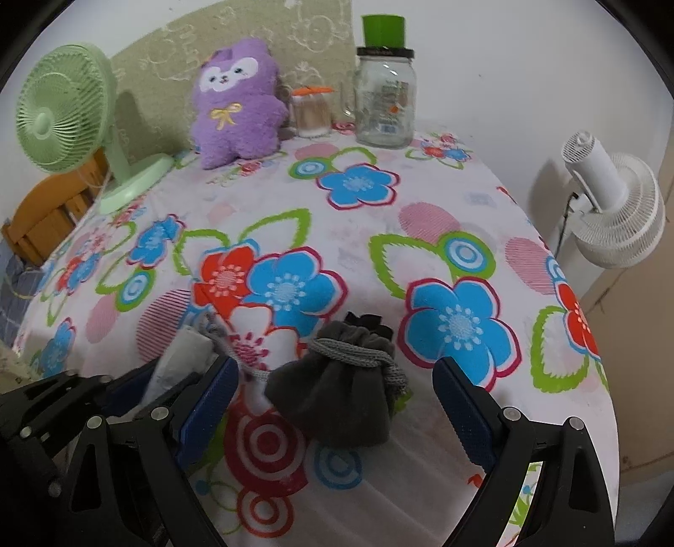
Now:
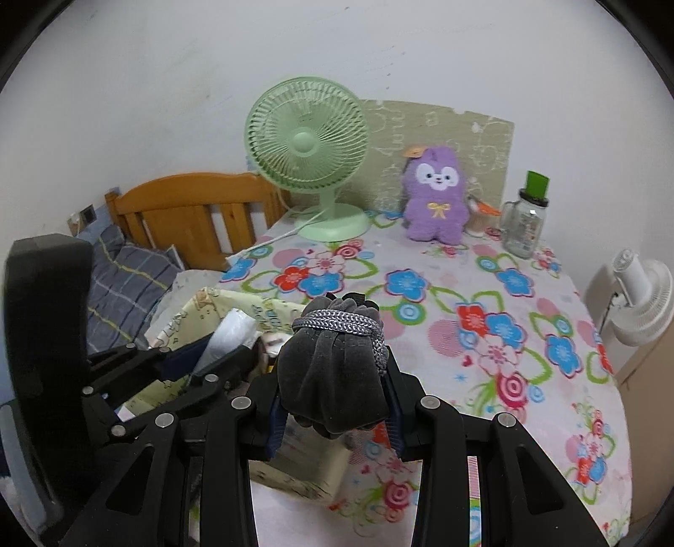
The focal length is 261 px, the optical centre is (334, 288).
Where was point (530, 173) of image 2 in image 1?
[367, 19]
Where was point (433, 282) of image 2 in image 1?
[191, 225]
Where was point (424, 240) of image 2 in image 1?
[220, 165]
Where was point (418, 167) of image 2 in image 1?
[203, 75]
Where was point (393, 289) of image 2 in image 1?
[135, 255]
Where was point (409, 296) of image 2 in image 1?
[147, 260]
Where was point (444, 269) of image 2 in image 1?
[223, 197]
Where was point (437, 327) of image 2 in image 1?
[158, 307]
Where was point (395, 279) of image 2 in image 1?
[146, 237]
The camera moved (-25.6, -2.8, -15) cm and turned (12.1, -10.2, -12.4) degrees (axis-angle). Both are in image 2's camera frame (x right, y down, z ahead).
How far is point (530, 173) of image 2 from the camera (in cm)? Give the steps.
Same point in image 1: (367, 19)
Lens distortion: too large to triangulate
Depth by eye: about 37.4 cm
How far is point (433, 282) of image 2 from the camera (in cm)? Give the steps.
Same point in image 1: (191, 225)
Lens distortion: too large to triangulate
Depth by eye: about 41.4 cm
